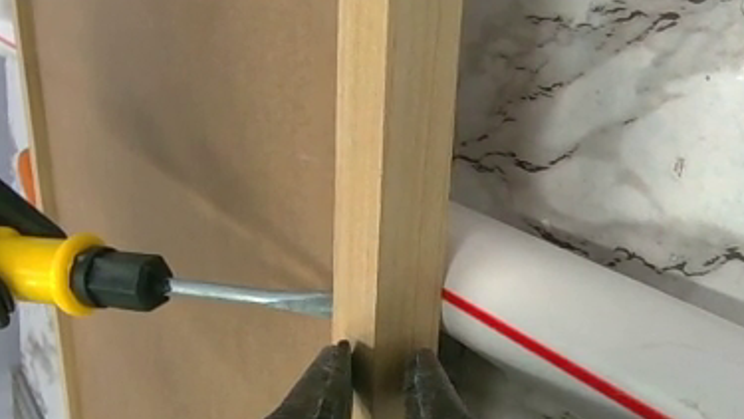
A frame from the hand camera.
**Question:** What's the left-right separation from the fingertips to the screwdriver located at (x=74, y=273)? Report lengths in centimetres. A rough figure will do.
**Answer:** left by 7 centimeters

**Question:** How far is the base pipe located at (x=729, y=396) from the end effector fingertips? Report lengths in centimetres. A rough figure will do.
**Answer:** roughly 7 centimeters

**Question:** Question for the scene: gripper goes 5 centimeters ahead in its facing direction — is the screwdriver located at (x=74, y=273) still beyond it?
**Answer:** no

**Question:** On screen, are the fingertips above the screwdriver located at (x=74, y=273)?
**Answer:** no

